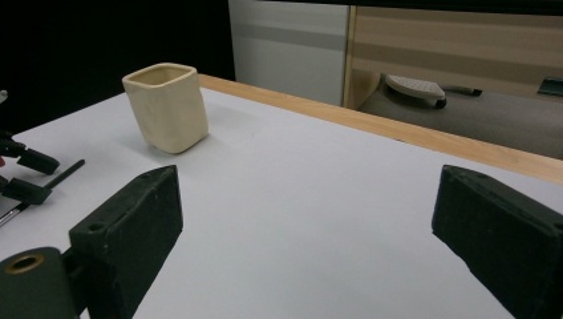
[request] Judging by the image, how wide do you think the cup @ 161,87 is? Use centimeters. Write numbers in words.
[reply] nine centimetres
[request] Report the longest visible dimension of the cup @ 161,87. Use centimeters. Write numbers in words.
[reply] thirteen centimetres
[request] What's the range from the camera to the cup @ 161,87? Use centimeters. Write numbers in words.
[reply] thirty-six centimetres
